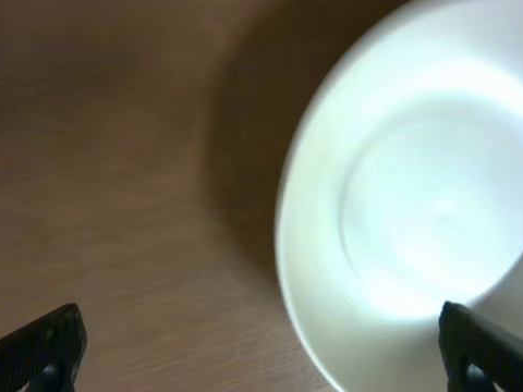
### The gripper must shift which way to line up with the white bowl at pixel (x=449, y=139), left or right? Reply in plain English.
Should be right.

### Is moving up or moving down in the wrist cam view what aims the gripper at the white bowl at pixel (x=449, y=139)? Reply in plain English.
Move up in the image.

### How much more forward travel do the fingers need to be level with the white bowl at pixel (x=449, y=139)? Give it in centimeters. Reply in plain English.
The white bowl at pixel (x=449, y=139): 11.9 centimeters.

